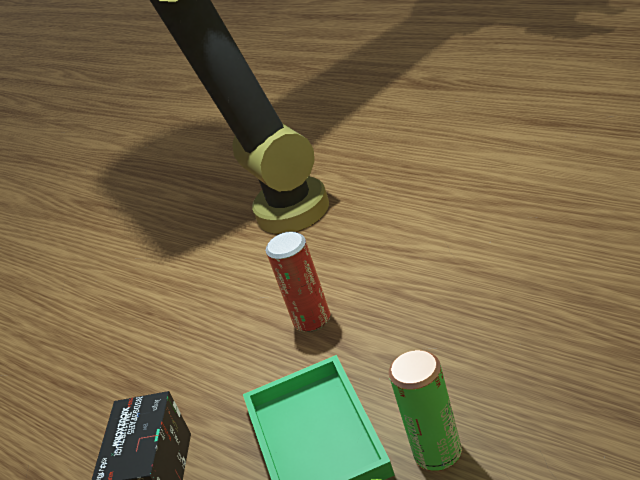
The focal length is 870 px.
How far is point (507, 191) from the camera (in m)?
1.307
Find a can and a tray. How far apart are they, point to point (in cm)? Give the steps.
Can: pixel (425, 410), depth ≈ 87.1 cm
Tray: pixel (316, 427), depth ≈ 102.1 cm
Difference across the image ≈ 12.0 cm
Depth difference = 102.1 - 87.1 = 15.0 cm
Total distance = √(difference across the image² + depth difference²) = √(12.0² + 15.0²) = 19.2 cm
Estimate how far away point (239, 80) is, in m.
1.235
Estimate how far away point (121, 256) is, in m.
1.448
